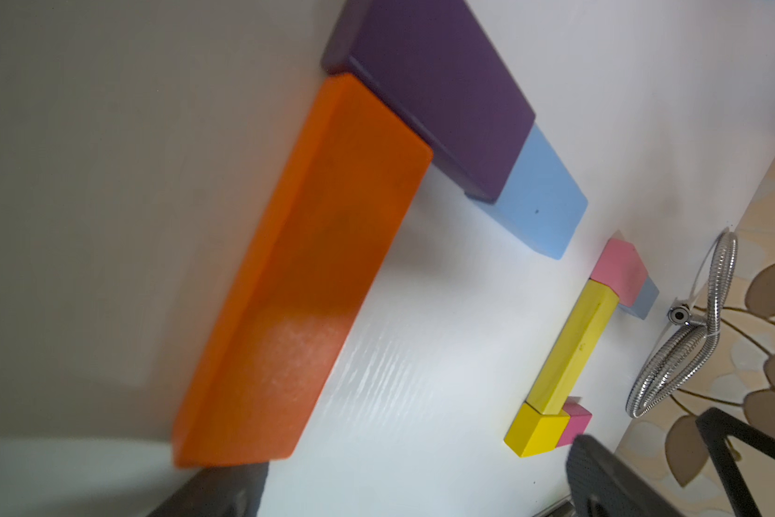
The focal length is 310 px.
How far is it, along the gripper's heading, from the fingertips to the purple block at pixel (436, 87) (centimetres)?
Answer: 2.4 centimetres
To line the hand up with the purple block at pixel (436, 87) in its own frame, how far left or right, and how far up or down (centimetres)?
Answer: right 0.4 centimetres, up 9.2 centimetres
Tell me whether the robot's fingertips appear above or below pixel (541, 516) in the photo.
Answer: above
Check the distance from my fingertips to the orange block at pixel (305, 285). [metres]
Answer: 0.059 metres
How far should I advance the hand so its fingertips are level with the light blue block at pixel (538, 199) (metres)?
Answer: 0.053 metres
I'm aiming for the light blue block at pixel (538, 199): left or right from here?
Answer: right
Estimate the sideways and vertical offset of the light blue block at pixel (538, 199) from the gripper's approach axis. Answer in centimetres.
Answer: right 4.5 centimetres, up 5.9 centimetres
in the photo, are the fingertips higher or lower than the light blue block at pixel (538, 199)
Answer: lower
